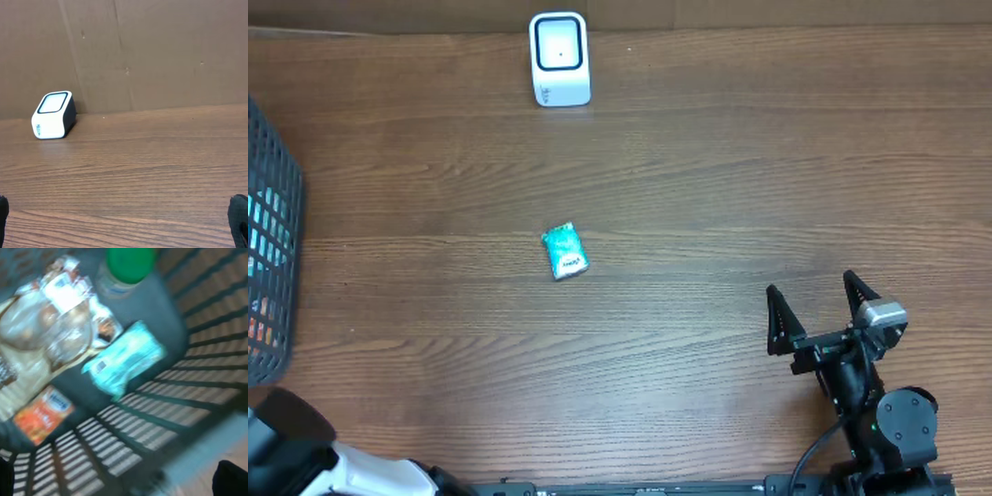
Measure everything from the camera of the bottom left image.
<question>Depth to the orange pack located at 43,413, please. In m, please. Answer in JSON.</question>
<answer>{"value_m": 0.362}</answer>
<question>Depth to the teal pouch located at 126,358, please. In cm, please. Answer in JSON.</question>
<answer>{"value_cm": 40.7}</answer>
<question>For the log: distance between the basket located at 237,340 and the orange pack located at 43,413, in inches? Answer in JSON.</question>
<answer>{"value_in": 11.1}</answer>
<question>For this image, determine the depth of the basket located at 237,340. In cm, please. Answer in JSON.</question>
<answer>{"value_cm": 35.0}</answer>
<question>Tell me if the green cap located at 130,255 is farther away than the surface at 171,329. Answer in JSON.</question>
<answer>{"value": false}</answer>
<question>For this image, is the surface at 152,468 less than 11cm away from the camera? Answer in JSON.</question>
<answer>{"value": false}</answer>
